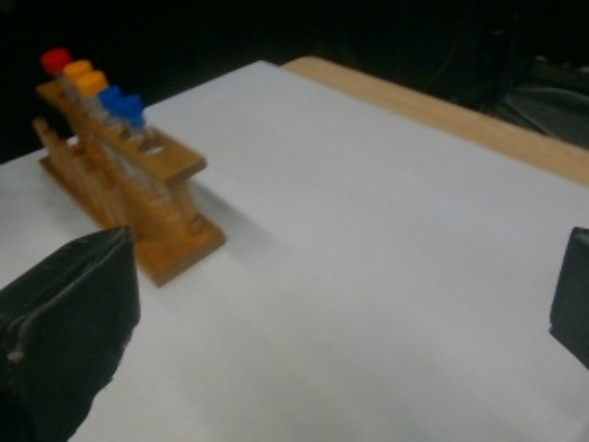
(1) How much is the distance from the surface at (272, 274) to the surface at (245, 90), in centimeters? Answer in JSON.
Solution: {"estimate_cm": 33.3}
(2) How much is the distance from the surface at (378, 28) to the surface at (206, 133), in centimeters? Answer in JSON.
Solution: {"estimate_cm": 123.8}
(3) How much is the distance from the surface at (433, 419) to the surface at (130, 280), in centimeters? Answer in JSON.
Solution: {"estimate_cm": 21.8}
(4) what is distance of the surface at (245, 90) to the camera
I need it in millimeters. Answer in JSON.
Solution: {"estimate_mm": 577}
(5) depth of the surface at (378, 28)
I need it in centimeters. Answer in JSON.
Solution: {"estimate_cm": 151.0}
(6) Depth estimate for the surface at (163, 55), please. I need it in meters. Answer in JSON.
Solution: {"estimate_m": 0.979}
